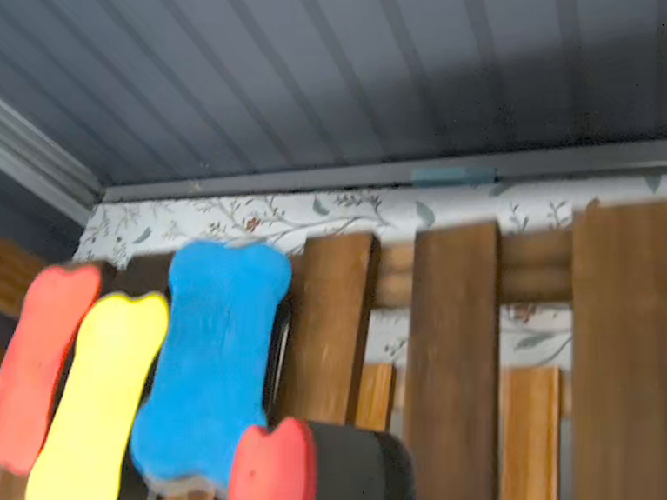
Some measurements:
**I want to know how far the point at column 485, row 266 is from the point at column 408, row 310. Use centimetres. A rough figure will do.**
About 3 cm.

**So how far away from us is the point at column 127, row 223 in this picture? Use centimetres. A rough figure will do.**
About 69 cm.

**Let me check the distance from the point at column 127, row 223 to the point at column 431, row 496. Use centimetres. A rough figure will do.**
About 61 cm.

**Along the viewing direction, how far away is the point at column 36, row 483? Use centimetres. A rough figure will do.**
About 18 cm.

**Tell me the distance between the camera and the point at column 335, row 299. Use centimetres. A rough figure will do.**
About 18 cm.

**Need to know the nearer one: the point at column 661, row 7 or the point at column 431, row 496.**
The point at column 431, row 496.

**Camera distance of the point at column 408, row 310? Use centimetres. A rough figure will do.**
About 18 cm.

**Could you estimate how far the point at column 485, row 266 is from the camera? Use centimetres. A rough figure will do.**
About 17 cm.

